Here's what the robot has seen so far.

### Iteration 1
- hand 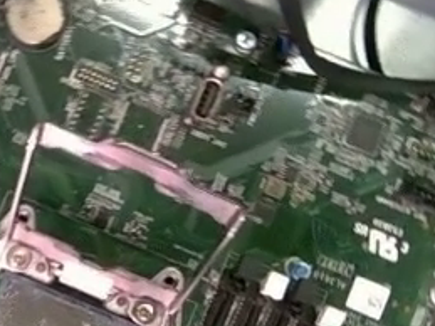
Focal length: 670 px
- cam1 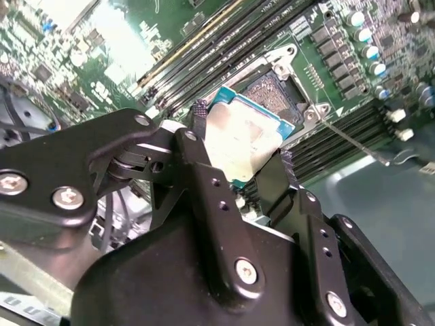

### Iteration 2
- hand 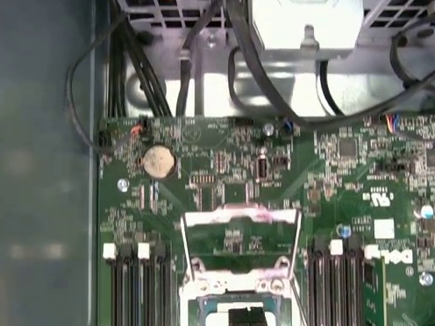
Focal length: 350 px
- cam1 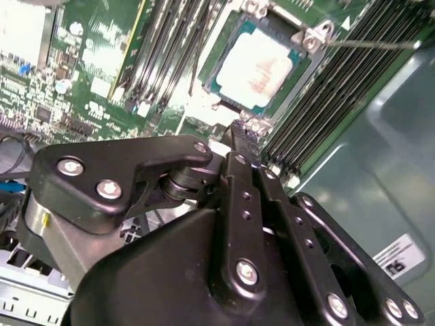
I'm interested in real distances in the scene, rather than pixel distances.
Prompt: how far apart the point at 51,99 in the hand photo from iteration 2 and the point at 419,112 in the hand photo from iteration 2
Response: ~22.9 cm

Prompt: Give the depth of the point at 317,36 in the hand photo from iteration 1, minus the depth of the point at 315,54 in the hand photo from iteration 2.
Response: 10.7 cm

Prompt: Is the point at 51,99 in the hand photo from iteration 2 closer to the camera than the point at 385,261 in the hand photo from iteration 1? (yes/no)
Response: yes

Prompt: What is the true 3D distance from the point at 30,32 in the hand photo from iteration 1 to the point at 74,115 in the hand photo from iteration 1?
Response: ~3.2 cm

